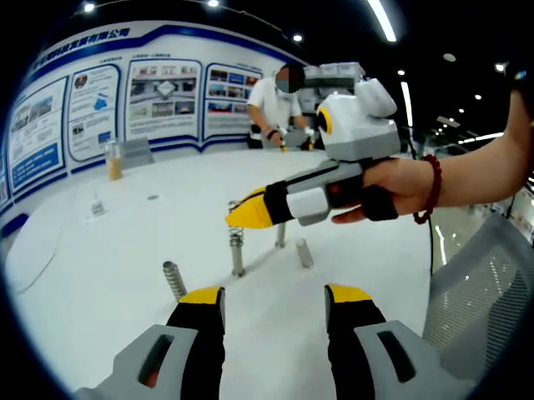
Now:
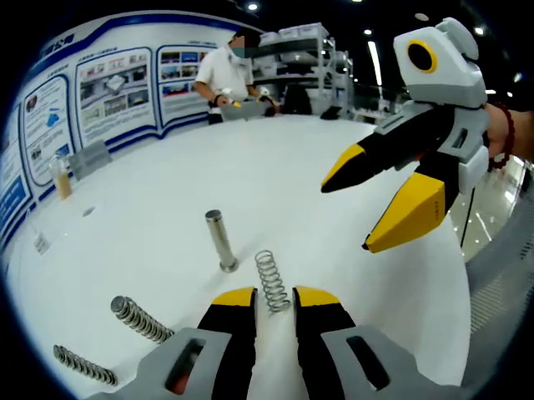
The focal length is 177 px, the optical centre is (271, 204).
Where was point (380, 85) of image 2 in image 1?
[410, 126]
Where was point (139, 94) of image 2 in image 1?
[186, 104]
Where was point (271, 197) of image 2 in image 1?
hidden
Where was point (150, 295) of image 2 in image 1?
[229, 253]
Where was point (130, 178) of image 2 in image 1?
[190, 181]
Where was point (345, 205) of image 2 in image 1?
[352, 225]
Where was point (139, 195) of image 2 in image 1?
[205, 196]
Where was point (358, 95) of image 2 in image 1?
hidden
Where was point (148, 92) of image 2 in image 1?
[194, 105]
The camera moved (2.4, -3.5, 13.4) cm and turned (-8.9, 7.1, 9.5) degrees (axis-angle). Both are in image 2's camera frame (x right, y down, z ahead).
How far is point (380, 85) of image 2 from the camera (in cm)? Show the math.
Match in image 1: (410, 126)
Lens distortion: too large to triangulate
Depth by eye: about 305.0 cm
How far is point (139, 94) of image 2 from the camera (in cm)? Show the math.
Match in image 1: (186, 104)
Lens distortion: too large to triangulate
Depth by eye: about 126.7 cm
